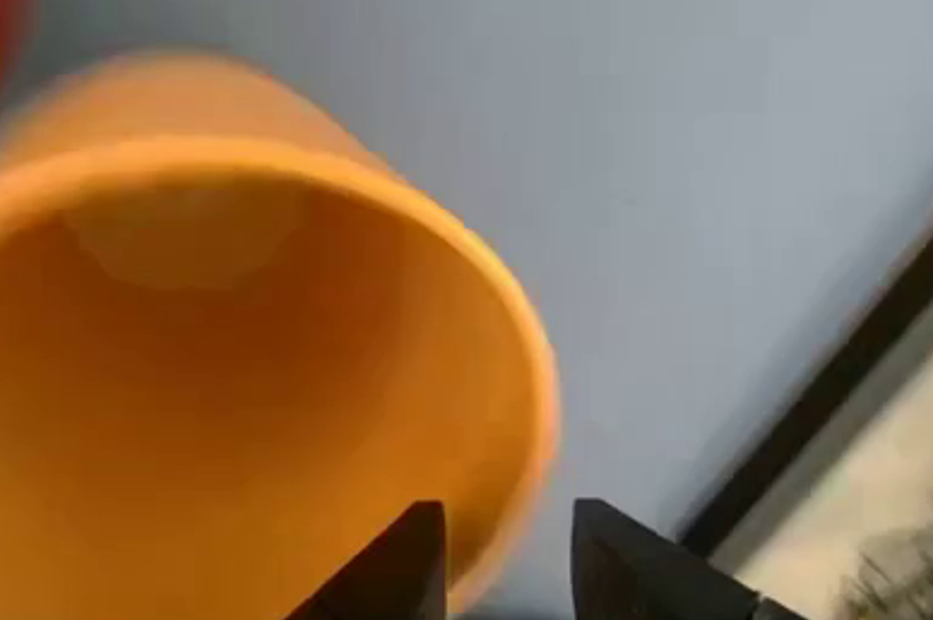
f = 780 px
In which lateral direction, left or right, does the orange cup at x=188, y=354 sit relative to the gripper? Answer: left
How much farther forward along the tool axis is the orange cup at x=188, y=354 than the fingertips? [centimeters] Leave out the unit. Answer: 6.0
